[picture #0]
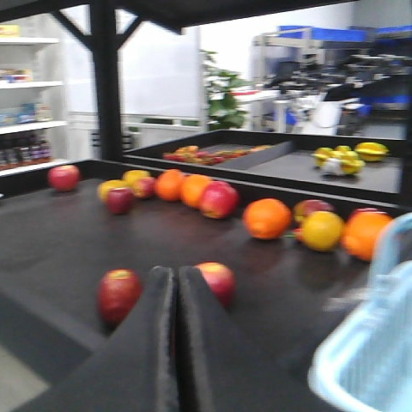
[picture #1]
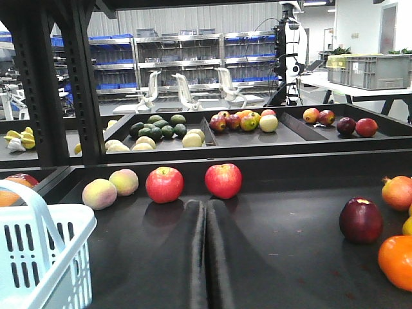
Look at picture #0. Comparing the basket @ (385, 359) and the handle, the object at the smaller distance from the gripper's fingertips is the handle.
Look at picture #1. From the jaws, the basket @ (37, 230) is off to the left as seen in the photo.
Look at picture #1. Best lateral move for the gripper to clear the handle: right.
